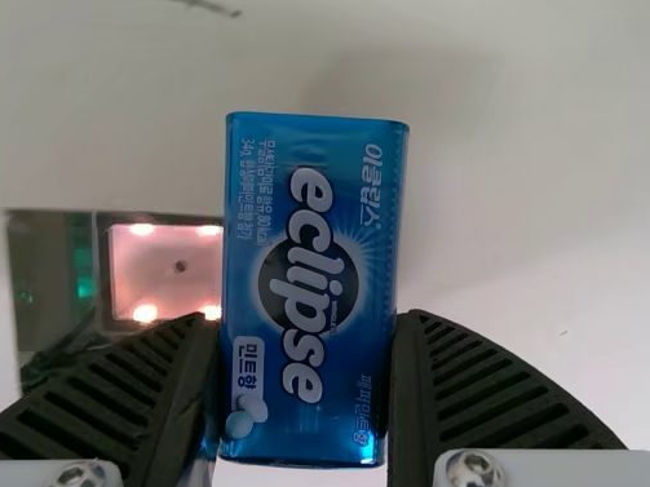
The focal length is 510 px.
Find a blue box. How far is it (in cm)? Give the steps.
Location: (312, 182)
Opposite edges: (299, 464), (318, 117)
Size in pixels = √((318 - 299)² + (464 - 117)²) = 348 px
Real size ≈ 7.5 cm
Depth = focal length · real size / size in pixels = 510 · 7.5 / 348 = 11.0 cm
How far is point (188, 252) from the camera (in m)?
0.14
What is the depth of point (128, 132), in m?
0.13
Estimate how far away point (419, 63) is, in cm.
14.0
